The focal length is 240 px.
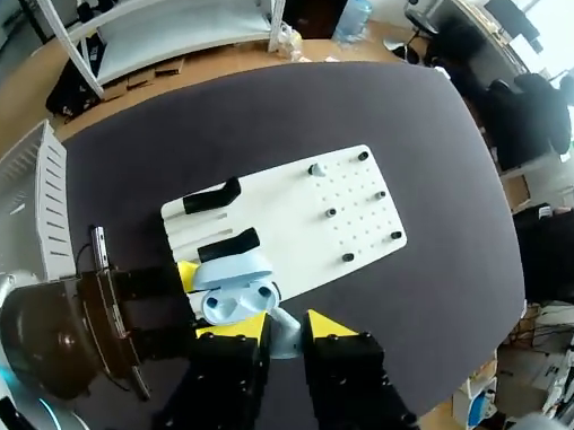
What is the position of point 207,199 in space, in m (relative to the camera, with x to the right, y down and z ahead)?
(-0.089, -0.018, 0.258)

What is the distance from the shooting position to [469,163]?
38.0 centimetres

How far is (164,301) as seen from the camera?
0.252 meters

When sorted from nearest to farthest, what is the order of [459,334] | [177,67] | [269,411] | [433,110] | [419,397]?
[269,411] < [419,397] < [459,334] < [433,110] < [177,67]

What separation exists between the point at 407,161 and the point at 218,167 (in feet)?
0.940

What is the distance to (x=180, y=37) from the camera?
3.385 ft

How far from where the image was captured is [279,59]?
126.1cm

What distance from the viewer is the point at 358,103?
35.7 centimetres

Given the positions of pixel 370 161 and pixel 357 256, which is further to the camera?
pixel 370 161

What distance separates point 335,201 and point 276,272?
0.117 meters

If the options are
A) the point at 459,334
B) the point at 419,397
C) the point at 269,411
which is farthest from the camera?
the point at 459,334

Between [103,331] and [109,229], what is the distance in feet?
0.637

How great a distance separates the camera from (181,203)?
0.273m

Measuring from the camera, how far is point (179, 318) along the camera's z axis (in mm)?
250

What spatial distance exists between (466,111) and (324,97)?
1.279 feet

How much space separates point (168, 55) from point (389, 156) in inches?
53.88

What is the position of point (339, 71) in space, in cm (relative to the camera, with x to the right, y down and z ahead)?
(9.2, -26.1, 36.8)

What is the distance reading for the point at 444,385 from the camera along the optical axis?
10.91 inches

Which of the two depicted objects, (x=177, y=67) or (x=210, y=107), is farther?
(x=177, y=67)

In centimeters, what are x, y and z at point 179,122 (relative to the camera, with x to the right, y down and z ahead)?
(-15.6, -13.5, 30.3)

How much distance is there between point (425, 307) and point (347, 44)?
179.0 centimetres

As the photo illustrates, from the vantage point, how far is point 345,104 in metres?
0.351

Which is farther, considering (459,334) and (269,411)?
(459,334)
